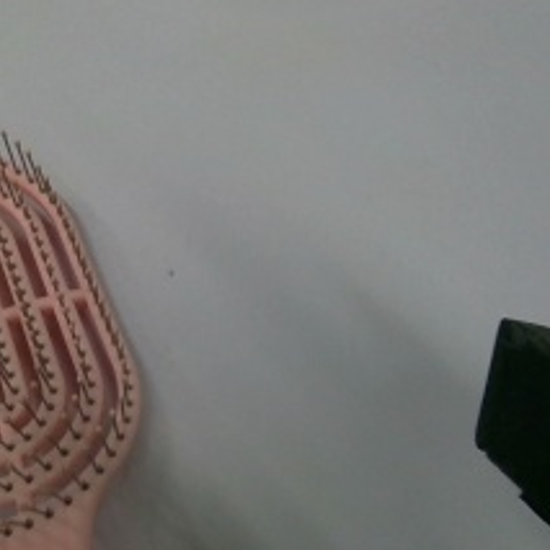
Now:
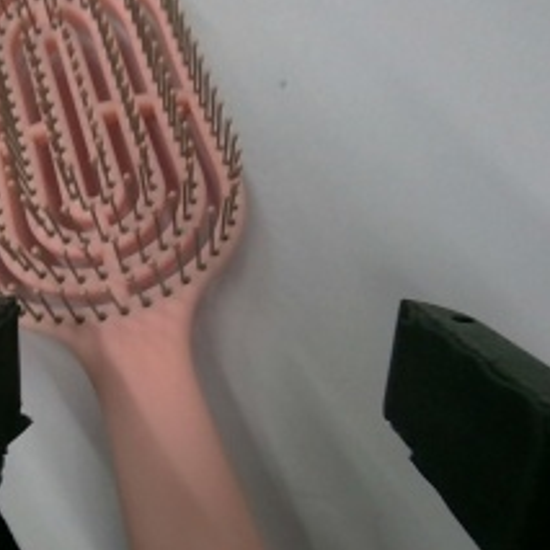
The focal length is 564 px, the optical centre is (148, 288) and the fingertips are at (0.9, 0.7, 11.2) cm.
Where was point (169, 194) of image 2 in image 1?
[71, 397]
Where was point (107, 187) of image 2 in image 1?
[10, 393]
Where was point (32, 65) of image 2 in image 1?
out of view
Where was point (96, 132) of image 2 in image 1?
[0, 339]
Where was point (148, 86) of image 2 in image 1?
[47, 288]
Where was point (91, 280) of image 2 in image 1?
out of view
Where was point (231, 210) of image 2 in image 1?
[126, 407]
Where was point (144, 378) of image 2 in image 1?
out of view
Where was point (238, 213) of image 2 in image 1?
[134, 408]
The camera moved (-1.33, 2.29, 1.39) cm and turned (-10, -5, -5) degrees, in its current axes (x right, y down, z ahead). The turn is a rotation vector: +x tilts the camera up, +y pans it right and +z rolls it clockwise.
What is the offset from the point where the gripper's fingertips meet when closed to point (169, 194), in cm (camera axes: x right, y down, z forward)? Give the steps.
Match in image 1: (71, 397)
Lens distortion: small
Without the rotation = (71, 397) rotated by (10, 5, 5) degrees = (117, 292)
Disparity in y = 292 - 194 = 98 px
Pixels from centre = 292 - 288 = 4 px
Depth = (focal length * move down - pixels from centre * move ahead) / disparity = (564 * 2.29 - 4 * 1.39) / 98 = (1291.56 - 5.56) / 98 = 1286 / 98 = 13.1 cm
Right of the camera = (x - centre x) * depth / focal length = (169 - 148) * 13.1 / 564 = 0.5 cm
Down from the camera = (y - centre y) * depth / focal length = (194 - 288) * 13.1 / 564 = -2.2 cm
Offset = (right, down, depth) - fingertips = (0.5, -2.2, 13.1) - (0.9, 0.7, 11.2) = (-0.4, -2.9, 1.9) cm
Would the fingertips close on that exact spot? no
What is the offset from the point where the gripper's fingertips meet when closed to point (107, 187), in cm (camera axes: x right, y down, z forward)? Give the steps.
Match in image 1: (10, 393)
Lens distortion: small
Without the rotation = (10, 393) rotated by (10, 5, 5) degrees = (59, 283)
Disparity in y = 283 - 187 = 96 px
Pixels from centre = 283 - 288 = -5 px
Depth = (focal length * move down - pixels from centre * move ahead) / disparity = (564 * 2.29 - (-5) * 1.39) / 96 = (1291.56 - (-6.95)) / 96 = 1298.51 / 96 = 13.5 cm
Right of the camera = (x - centre x) * depth / focal length = (107 - 148) * 13.5 / 564 = -1.0 cm
Down from the camera = (y - centre y) * depth / focal length = (187 - 288) * 13.5 / 564 = -2.4 cm
Offset = (right, down, depth) - fingertips = (-1.0, -2.4, 13.5) - (0.9, 0.7, 11.2) = (-1.9, -3.1, 2.3) cm
Would the fingertips close on that exact spot? no
